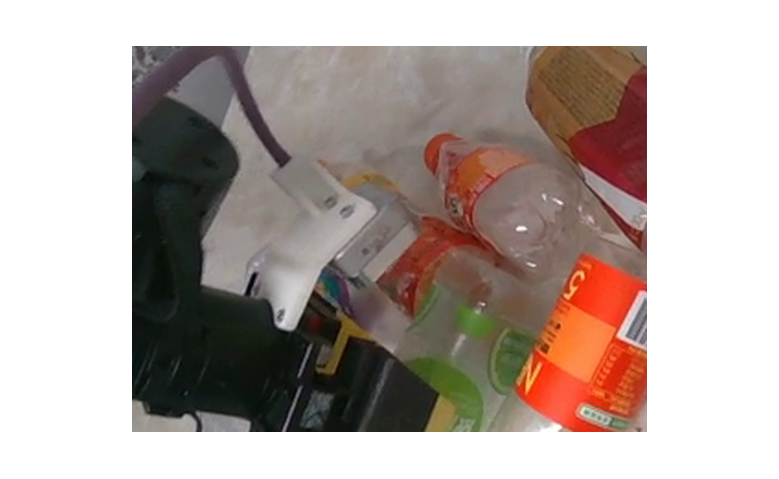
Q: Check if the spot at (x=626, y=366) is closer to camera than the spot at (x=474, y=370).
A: Yes
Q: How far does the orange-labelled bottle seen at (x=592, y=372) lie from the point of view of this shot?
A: The camera is 31.6 centimetres from the orange-labelled bottle seen at (x=592, y=372).
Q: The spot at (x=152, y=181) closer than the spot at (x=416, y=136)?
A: Yes
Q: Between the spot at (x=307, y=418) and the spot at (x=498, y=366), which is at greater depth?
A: I'd go with the spot at (x=498, y=366).
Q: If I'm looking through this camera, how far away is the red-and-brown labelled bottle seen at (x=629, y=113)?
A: Around 34.3 centimetres.
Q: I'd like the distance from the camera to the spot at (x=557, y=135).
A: 38.5 centimetres, roughly.
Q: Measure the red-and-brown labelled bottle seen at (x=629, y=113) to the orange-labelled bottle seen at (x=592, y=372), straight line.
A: Somewhere around 12.5 centimetres.
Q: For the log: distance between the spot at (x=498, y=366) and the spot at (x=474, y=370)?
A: About 1.3 centimetres apart.
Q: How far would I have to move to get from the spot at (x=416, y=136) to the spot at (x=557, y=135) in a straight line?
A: Looks like 19.5 centimetres.
